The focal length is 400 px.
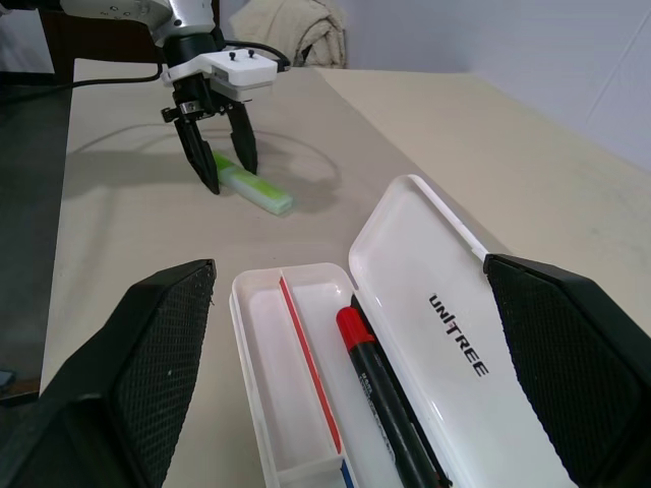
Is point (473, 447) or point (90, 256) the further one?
point (90, 256)

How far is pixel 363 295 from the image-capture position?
281 millimetres

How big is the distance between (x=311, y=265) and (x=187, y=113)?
0.562 ft

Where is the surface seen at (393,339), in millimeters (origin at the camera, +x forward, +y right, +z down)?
(259, 47, 62)

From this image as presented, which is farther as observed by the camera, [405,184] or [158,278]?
[405,184]

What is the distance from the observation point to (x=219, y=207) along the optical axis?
1.218 ft

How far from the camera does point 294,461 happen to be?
211mm

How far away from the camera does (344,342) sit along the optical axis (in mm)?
279

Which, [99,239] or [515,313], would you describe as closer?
[515,313]

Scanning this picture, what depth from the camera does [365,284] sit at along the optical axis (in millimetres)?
287

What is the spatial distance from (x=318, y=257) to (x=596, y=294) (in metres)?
0.278

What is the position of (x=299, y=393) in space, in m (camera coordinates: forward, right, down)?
(0.243, -0.013, 0.092)

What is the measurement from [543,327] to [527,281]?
11 millimetres

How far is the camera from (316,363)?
0.860ft

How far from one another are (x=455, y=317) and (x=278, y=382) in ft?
0.377

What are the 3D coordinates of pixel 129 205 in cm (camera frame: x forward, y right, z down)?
(35.1, -16.9, -3.3)

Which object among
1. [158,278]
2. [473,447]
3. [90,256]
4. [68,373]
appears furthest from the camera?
[90,256]

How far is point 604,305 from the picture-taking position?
0.069 meters

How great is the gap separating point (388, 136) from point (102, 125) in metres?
0.360

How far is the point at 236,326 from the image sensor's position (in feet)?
0.904

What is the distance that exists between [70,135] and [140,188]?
0.406 feet

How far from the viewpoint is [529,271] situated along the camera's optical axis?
3.31 inches

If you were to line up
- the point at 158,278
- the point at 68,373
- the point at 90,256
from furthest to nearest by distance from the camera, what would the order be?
the point at 90,256 > the point at 158,278 > the point at 68,373
